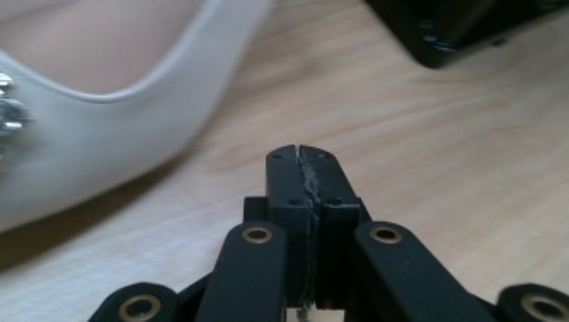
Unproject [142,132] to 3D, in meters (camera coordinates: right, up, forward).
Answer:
(-0.042, 0.008, 0.106)

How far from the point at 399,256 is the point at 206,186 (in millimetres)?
80

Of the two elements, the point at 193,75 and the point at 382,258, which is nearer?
the point at 382,258

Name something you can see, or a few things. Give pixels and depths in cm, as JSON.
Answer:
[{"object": "shoe", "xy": [94, 79], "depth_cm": 13.5}]

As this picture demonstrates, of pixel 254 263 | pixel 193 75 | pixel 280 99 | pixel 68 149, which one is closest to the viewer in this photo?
pixel 254 263

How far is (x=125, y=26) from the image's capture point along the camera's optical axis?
152mm

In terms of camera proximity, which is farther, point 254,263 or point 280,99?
point 280,99

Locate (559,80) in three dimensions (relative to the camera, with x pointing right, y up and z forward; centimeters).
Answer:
(16.5, 4.8, 23.4)

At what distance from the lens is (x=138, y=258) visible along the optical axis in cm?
11.3

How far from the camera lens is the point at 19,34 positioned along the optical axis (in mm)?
135

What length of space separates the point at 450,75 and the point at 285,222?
163mm

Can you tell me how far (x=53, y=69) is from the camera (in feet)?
0.432

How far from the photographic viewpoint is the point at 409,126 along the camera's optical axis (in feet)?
0.581

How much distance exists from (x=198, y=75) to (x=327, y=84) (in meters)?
0.074

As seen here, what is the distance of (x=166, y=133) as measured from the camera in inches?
4.52

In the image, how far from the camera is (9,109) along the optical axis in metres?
0.081

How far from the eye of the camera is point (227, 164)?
5.44 inches

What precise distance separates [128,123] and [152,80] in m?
0.014
